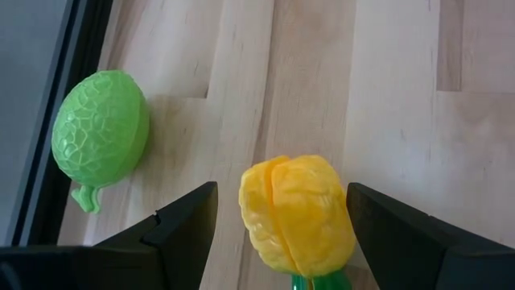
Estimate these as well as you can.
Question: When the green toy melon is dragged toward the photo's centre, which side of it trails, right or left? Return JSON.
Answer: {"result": "left"}

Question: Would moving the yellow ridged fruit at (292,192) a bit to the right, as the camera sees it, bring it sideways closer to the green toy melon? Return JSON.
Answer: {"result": "no"}

